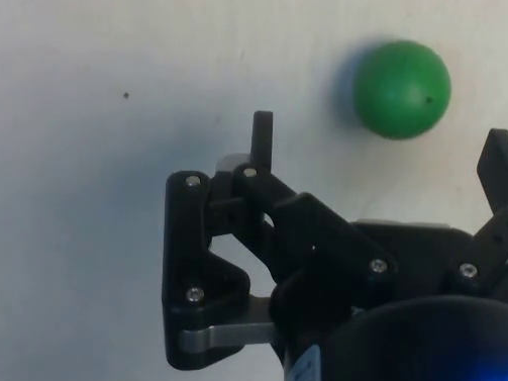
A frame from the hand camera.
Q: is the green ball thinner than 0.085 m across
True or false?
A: true
